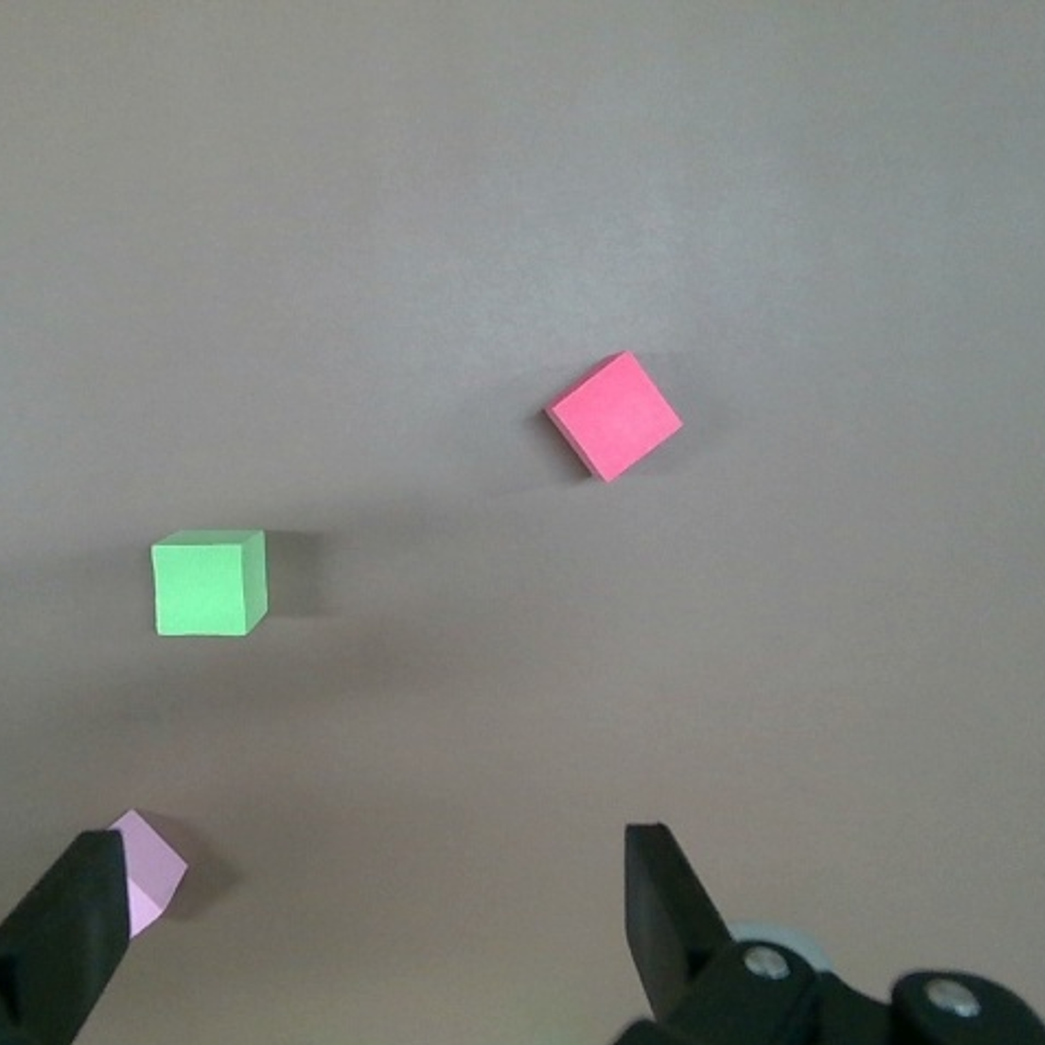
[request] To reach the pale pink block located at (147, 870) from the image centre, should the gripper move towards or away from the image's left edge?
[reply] towards
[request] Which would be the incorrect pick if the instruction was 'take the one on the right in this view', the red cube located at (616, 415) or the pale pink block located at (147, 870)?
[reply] the pale pink block
